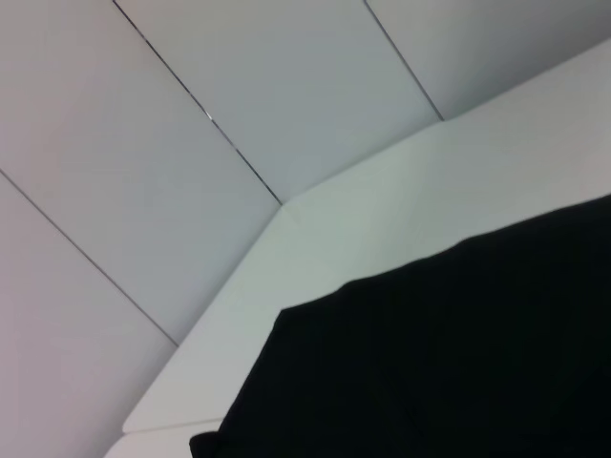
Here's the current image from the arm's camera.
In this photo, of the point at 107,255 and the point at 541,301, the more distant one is the point at 107,255.
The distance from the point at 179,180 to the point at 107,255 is 20.6 centimeters.
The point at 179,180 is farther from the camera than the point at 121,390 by 16.4 centimeters.
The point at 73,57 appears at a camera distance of 101.0 centimeters.
